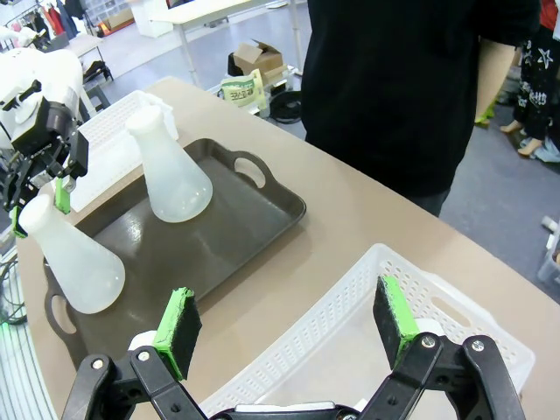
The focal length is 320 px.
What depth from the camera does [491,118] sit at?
6.051 feet

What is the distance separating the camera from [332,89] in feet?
1.66

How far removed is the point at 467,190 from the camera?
4.854 feet

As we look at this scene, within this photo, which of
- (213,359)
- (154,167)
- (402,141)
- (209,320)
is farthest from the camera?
(402,141)

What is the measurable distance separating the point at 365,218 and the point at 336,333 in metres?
0.17

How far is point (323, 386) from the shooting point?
0.992ft

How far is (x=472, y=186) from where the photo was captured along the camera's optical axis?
1.49 meters

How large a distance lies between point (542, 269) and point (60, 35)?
381.4 cm

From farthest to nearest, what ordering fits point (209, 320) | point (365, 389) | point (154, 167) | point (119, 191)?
point (119, 191)
point (154, 167)
point (209, 320)
point (365, 389)

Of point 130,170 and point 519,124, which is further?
point 519,124

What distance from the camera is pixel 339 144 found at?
57.5 cm

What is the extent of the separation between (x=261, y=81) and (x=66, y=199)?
1871 mm

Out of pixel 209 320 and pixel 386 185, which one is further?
pixel 386 185

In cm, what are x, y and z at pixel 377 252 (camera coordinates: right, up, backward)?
(10.1, -3.8, -32.0)

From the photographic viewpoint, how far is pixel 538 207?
1.33 meters

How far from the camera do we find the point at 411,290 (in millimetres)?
314

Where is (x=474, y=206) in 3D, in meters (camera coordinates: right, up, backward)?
(0.988, 0.049, -1.408)

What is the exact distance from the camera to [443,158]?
0.49m

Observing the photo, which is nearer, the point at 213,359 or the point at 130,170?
the point at 213,359

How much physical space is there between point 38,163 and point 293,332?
37.0 cm

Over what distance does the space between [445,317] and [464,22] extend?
1.218 feet

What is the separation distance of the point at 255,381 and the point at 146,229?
0.31 meters

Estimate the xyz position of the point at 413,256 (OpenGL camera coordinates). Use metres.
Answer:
(0.173, -0.053, -0.387)
